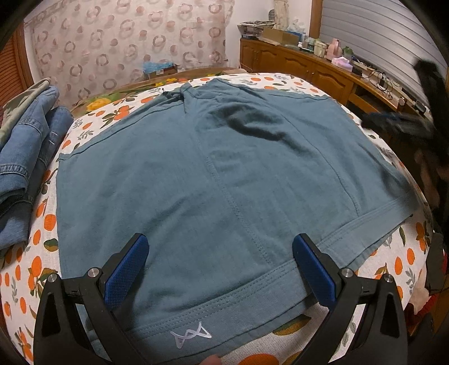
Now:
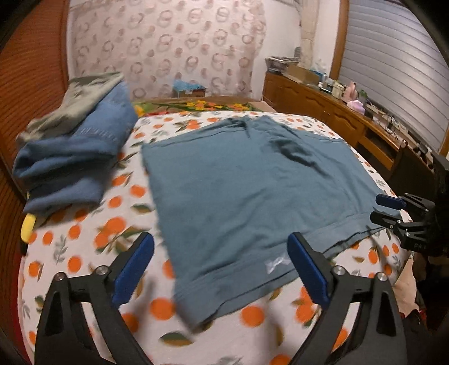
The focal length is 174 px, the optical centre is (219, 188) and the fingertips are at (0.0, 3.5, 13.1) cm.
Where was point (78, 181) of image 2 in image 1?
[7, 224]
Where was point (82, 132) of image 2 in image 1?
out of view
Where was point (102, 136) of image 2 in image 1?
[10, 170]
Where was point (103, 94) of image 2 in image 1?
[16, 117]
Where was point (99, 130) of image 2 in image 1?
[7, 164]
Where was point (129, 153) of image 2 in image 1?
[52, 170]
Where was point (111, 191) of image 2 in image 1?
[34, 225]
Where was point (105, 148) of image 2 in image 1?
[13, 183]
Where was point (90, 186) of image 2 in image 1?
[16, 225]
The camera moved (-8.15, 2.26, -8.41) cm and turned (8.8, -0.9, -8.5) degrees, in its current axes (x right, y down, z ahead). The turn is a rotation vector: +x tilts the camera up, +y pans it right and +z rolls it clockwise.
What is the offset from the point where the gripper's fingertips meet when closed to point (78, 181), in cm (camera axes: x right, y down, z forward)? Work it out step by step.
Same point in image 1: (7, 224)
Lens distortion: too large to triangulate
Estimated depth ≈ 15.6 cm
Right of the camera ≈ -16.8 cm
Down from the camera ≈ -0.9 cm
From the fingertips = (right, down, depth) − fingertips = (-16.8, -0.9, 15.6) − (0.0, 3.5, 13.1) = (-16.8, -4.4, 2.5) cm
Would closing now pinch that exact spot? no
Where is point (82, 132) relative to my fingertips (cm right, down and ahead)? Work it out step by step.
Same point in image 1: out of view, so can't triangulate
Estimated depth ≈ 14.9 cm
Right of the camera ≈ -16.1 cm
Down from the camera ≈ -6.7 cm
From the fingertips = (right, down, depth) − fingertips = (-16.1, -6.7, 14.9) − (0.0, 3.5, 13.1) = (-16.1, -10.2, 1.8) cm
Would closing now pinch that exact spot? no
